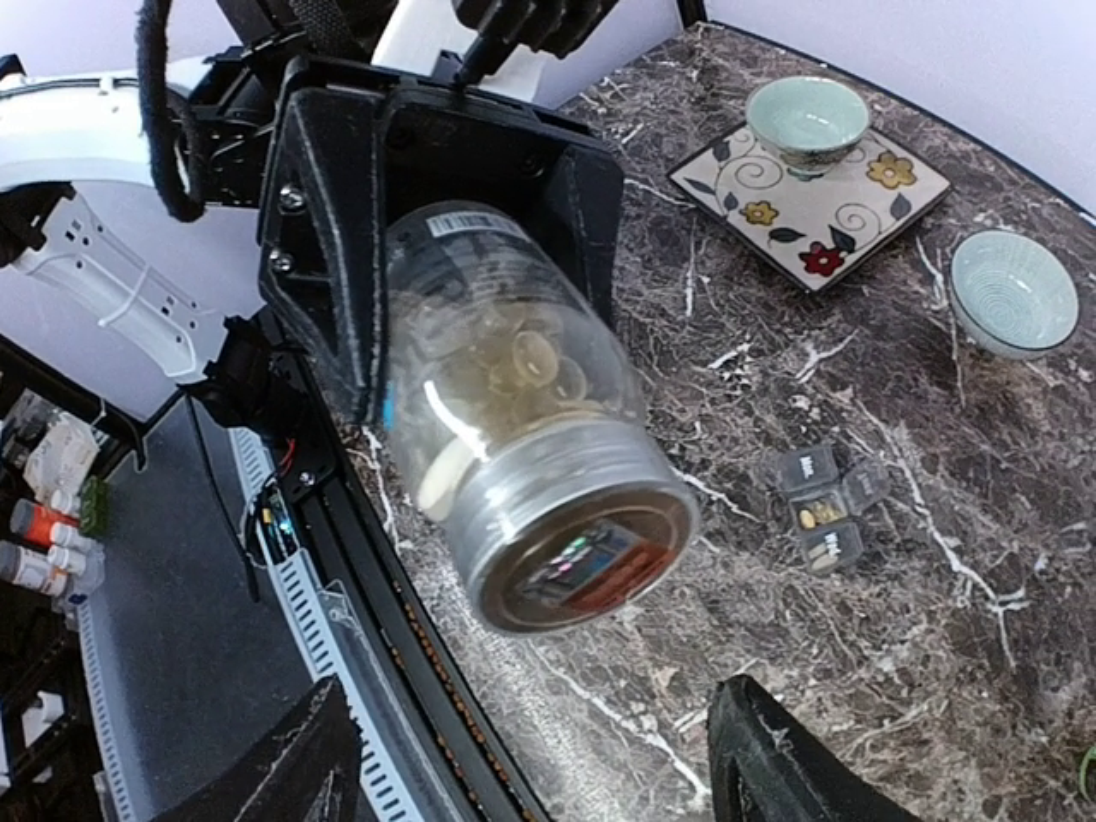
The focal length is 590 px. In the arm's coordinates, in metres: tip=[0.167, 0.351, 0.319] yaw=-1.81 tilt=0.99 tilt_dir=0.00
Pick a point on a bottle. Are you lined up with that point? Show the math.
Bottle: at (523, 449)
Where the gripper would land, going straight down: (689, 700)
Error right in the image ~ 0.008 m, ignoring height (the point only appears left of the landing spot because of the viewpoint)
Error up in the image ~ 0.037 m
Image right, in the arm's axes = (cos(yaw), sin(yaw)) = (cos(-1.81), sin(-1.81)) = (-0.237, -0.972)
Image up, in the arm's axes = (-sin(yaw), cos(yaw)) = (0.972, -0.237)
Move = error right * image right + error up * image up = 0.008 * (-0.237, -0.972) + 0.037 * (0.972, -0.237) = (0.034, -0.017) m
New position = tip + move = (0.167, 0.351) + (0.034, -0.017) = (0.201, 0.334) m
Length of the move = sqrt(0.034**2 + (-0.017)**2) = 0.038 m
Lined up (within 0.02 m)? 0.038 >= 0.02, so no
